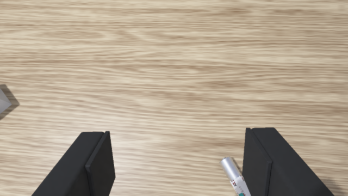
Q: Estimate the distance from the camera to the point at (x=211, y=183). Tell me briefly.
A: Around 258 millimetres.
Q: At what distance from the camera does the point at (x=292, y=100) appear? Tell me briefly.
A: Approximately 283 millimetres.
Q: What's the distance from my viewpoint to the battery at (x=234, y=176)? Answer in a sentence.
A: That's 246 millimetres.
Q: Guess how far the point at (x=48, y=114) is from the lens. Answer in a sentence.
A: It's roughly 302 millimetres from the lens.
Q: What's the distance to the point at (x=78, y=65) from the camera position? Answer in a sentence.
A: I'd estimate 324 millimetres.
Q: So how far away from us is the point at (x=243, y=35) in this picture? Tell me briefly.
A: Roughly 318 millimetres from the viewpoint.
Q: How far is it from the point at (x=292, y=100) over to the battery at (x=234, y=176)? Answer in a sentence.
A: It comes to 117 millimetres.
